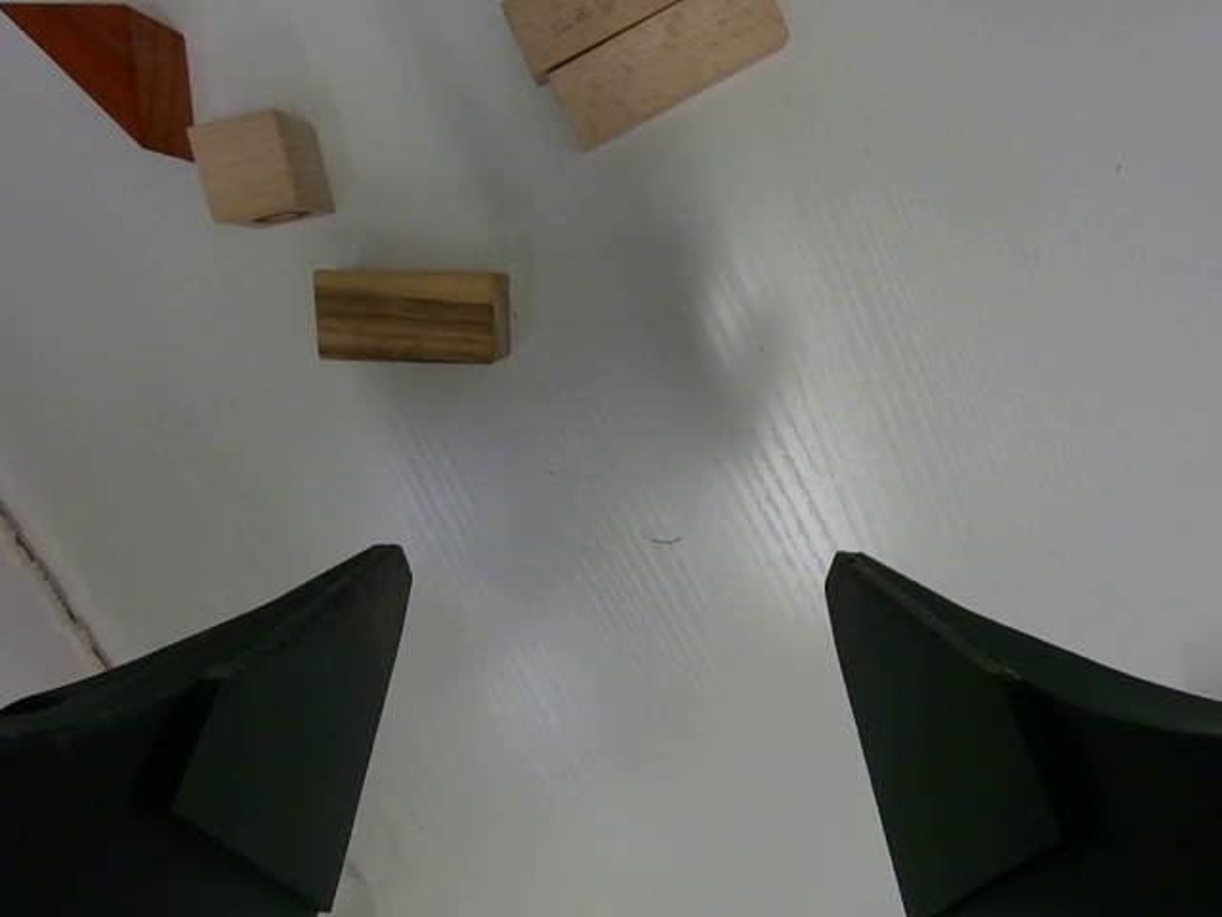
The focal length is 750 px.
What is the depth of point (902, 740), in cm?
11.1
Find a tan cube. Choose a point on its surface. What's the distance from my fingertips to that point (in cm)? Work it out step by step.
Where the fingertips would meet: pixel (610, 576), depth ≈ 14.9 cm
Tan cube: pixel (260, 157), depth ≈ 23.6 cm
Ahead = object depth - fingertip depth = 23.6 - 14.9 = 8.7 cm
Right of the fingertips ≈ -11.3 cm
Down from the fingertips ≈ -12.0 cm
Distance = sqrt(ahead^2 + right^2 + down^2) = sqrt(8.7^2 + (-11.3)^2 + (-12.0)^2) = 18.6 cm
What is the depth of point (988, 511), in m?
0.280
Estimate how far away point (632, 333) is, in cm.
27.2
